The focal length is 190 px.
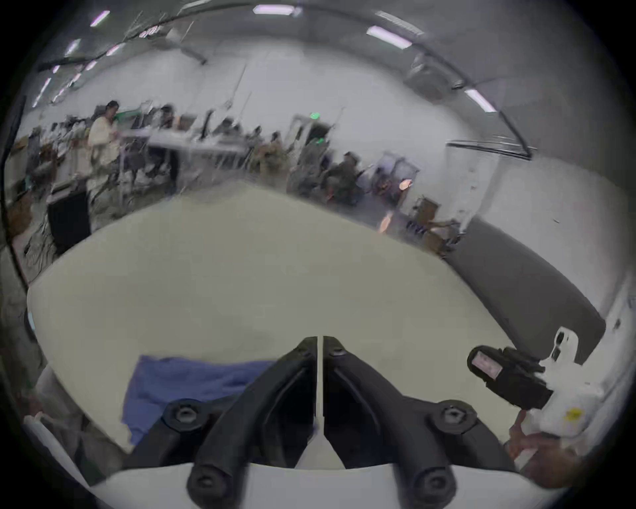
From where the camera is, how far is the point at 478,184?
5.645 m

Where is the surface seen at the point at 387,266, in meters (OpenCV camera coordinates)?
(0.344, 0.055, 0.899)

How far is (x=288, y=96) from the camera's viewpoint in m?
5.103

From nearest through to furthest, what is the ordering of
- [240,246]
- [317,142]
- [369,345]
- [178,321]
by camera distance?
[178,321]
[369,345]
[240,246]
[317,142]

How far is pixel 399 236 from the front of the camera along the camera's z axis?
428.0cm

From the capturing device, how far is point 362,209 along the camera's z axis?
5.129 meters

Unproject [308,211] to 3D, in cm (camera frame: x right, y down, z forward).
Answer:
(-6.4, -28.7, 120.7)

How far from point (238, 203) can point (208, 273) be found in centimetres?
57.6

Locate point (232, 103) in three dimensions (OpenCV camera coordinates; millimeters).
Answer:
(-3225, -5673, 5064)

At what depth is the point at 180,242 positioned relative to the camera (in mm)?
486

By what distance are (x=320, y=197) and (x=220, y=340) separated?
430.1cm

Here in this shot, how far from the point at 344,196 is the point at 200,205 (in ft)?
13.805

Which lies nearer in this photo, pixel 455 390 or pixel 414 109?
pixel 455 390

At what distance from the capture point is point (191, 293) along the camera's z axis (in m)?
0.363

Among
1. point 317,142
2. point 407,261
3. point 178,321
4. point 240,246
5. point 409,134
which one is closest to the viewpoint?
point 178,321

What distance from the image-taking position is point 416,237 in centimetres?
511.7

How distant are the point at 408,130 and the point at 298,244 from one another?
7.596 m

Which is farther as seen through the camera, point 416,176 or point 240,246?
point 416,176

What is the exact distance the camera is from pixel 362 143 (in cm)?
601.7

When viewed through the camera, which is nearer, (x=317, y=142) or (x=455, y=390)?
(x=455, y=390)

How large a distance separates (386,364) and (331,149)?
708.5 cm

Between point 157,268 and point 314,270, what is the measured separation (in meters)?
0.480

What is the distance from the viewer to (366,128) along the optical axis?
5.711 metres
